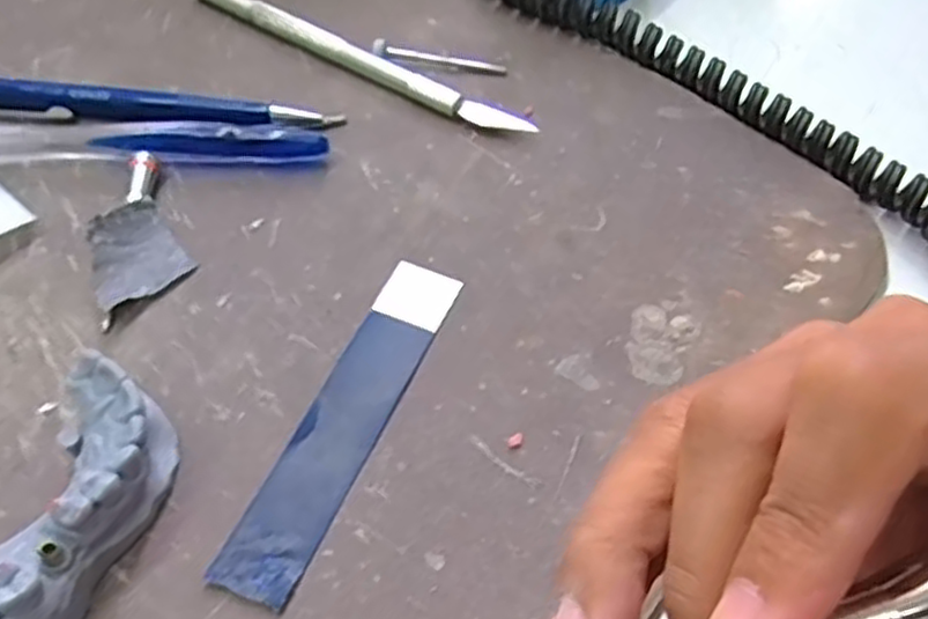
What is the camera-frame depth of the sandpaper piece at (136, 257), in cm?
23.0
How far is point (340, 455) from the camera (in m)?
0.212
